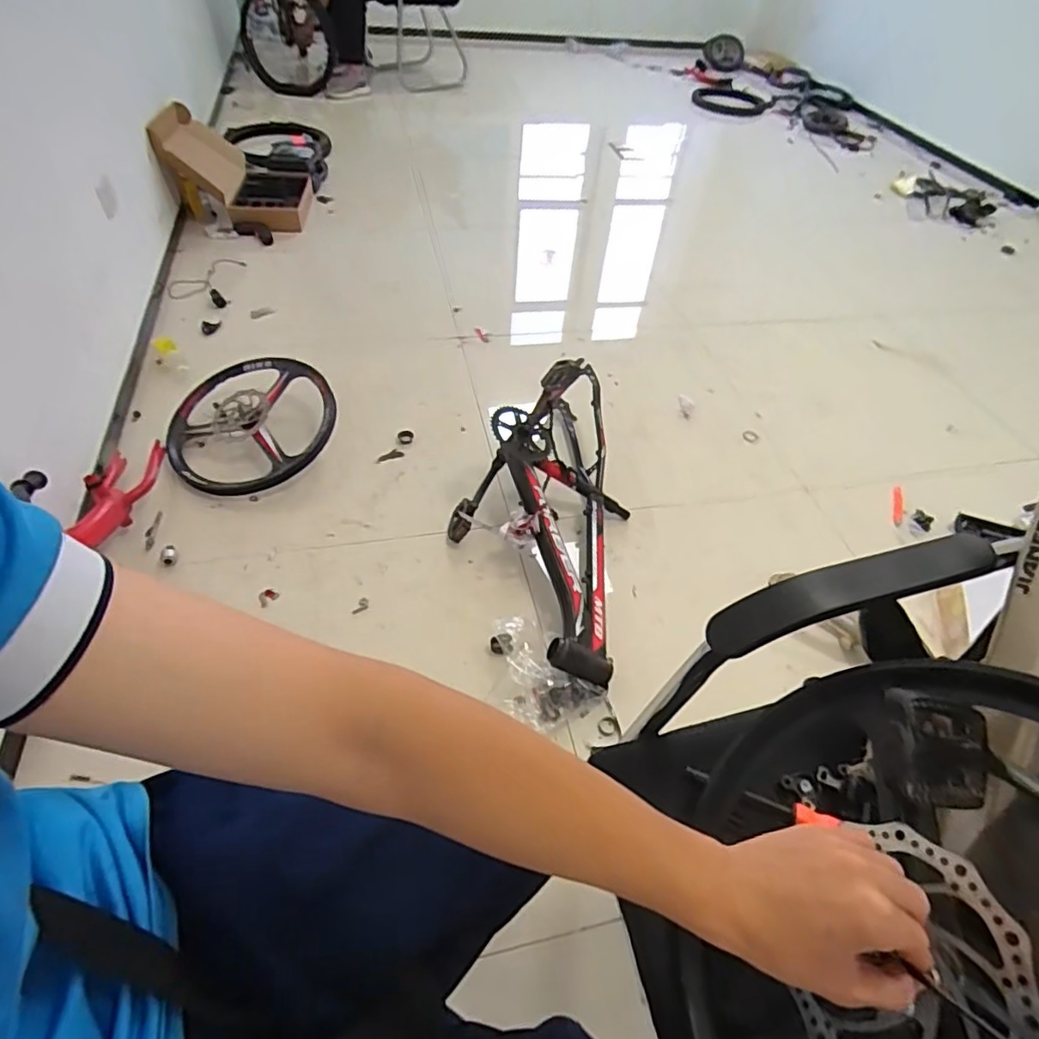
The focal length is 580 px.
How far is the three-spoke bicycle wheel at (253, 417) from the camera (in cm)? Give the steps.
Edge pixels: (167, 427), (335, 427)
True size ≈ 41.8 cm
Size in pixels = 335 - 167 = 168 px
Distance from the camera = focal length × true size / size in pixels = 580 × 41.8 / 168 = 144.3 cm
